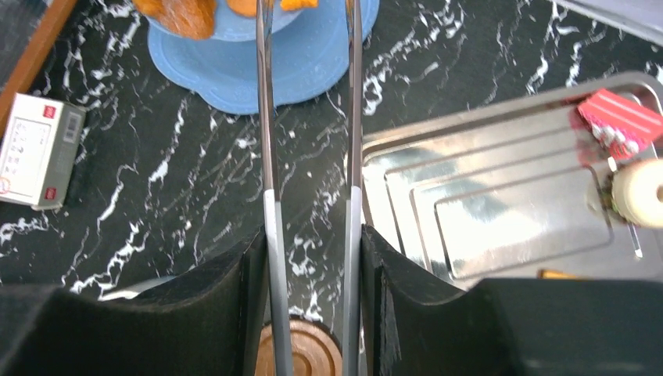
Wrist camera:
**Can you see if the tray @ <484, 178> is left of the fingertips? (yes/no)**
no

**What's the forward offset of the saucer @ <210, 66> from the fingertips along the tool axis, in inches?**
11 inches ahead.

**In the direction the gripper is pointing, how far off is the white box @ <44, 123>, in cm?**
20 centimeters in the pointing direction.

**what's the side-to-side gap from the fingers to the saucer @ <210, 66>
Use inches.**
Roughly 5 inches left.

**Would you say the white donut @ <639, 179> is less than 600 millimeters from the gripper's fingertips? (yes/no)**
yes

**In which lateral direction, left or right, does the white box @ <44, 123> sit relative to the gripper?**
The white box @ <44, 123>? left.

